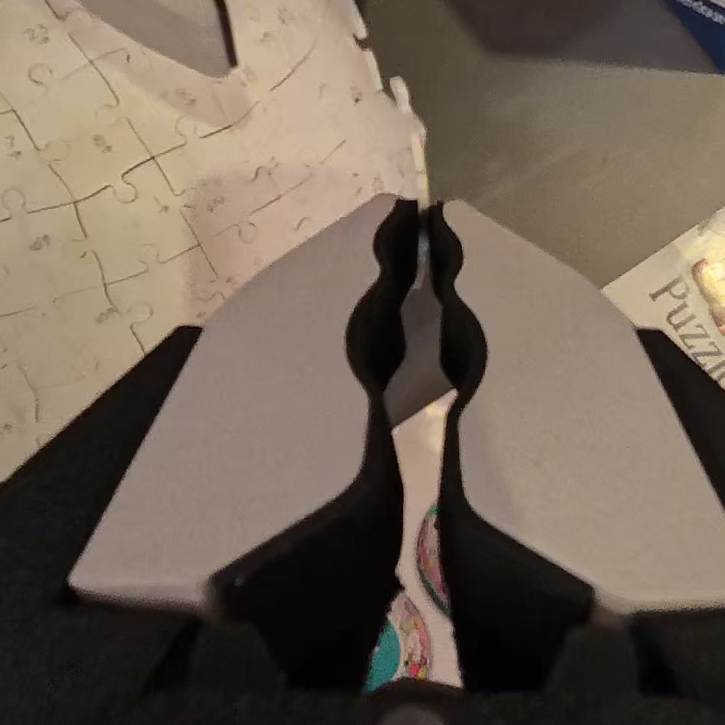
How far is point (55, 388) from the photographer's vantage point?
172mm

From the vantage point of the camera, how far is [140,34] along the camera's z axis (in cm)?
11.1

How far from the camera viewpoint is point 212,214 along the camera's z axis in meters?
0.18

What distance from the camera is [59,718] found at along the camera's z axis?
0.200ft

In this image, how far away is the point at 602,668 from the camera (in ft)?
0.20

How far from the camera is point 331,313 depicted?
0.10 m

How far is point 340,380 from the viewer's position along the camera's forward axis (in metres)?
0.09
